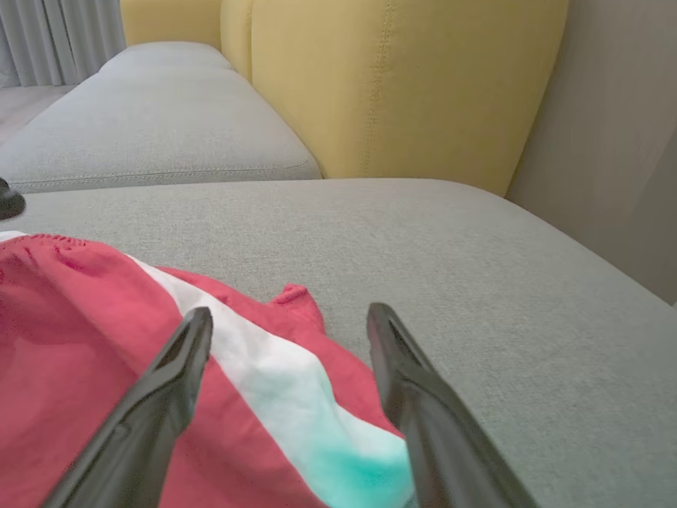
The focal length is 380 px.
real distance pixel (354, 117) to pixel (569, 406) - 50 cm
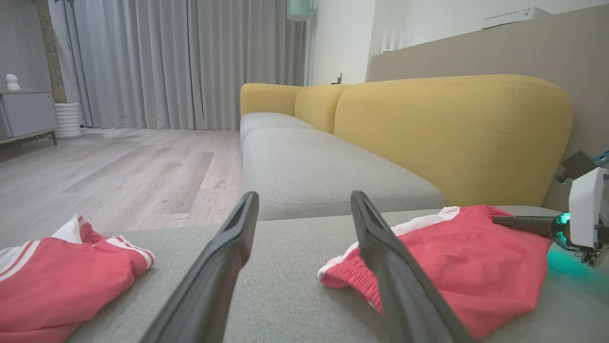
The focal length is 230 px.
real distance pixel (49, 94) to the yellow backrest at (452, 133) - 304 cm
